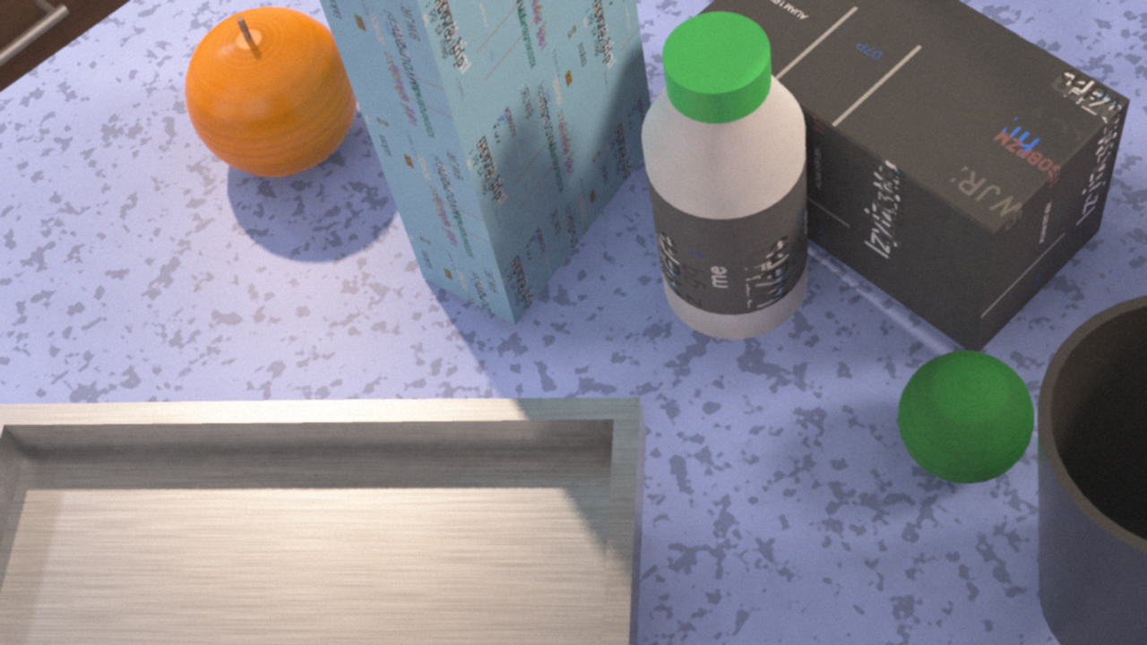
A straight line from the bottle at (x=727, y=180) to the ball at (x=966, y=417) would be ten centimetres long.
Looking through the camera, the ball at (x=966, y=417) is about forty-seven centimetres away.
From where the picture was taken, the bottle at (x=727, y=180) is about forty-seven centimetres away.
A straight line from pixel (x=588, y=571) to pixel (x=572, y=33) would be sixteen centimetres long.
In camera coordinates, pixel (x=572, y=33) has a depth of fifty centimetres.
